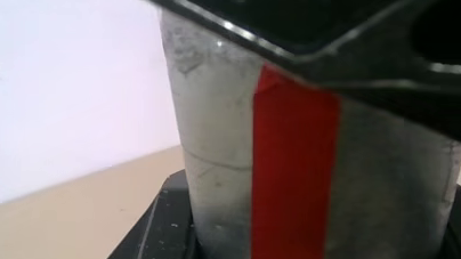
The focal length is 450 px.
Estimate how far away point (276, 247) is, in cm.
6.2
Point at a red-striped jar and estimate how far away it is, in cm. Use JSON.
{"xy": [292, 252], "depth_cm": 6.2}
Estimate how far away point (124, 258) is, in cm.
6.5
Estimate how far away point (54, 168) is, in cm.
59.5
